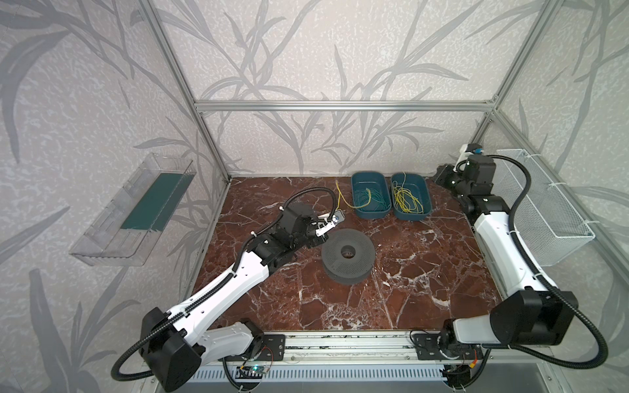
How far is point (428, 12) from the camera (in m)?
0.75
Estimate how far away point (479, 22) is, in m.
0.78
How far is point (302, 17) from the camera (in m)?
0.76
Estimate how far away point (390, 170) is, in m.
1.27
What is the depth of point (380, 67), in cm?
87.7
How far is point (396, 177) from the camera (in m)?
1.14
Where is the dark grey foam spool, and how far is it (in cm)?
(355, 270), 85.3 cm
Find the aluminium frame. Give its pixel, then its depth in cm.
(200, 106), 96.0 cm
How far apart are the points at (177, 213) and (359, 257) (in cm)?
69.5
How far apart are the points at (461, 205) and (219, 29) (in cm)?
90.5
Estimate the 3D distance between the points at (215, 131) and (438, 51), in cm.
94.6
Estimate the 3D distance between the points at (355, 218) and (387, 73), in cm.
59.1
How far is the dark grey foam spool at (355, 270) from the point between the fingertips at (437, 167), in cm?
45.0
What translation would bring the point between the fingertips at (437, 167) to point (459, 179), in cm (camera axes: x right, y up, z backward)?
-0.1, -5.0, 13.9
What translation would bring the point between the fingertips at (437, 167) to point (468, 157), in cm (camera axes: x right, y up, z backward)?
-1.1, 0.1, 19.9
